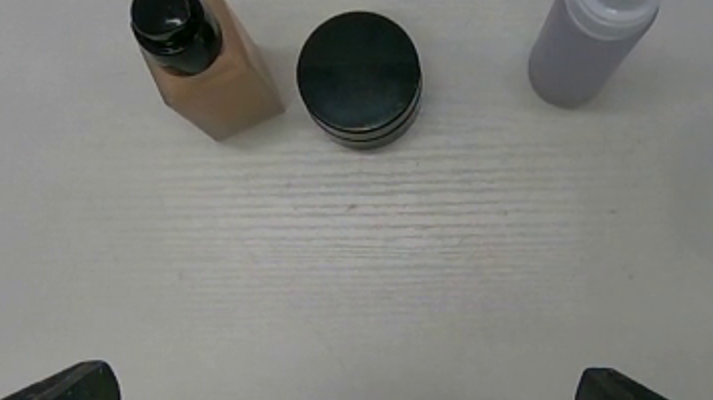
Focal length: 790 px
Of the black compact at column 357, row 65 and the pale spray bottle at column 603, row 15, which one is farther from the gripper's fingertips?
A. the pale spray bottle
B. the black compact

B

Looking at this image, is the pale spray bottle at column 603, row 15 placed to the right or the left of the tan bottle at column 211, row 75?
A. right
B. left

A

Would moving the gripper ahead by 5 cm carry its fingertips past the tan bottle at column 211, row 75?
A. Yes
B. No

B

